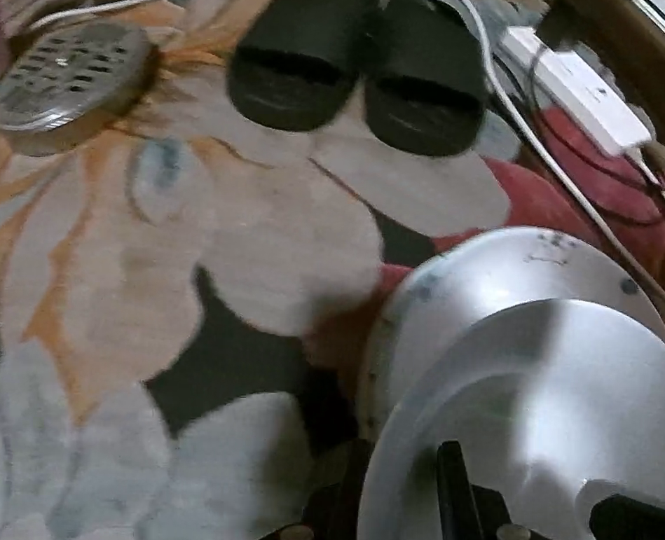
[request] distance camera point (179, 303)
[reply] 234 millimetres
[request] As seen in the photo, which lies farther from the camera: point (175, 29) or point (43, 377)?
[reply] point (175, 29)
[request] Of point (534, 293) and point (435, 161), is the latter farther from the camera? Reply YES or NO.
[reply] YES
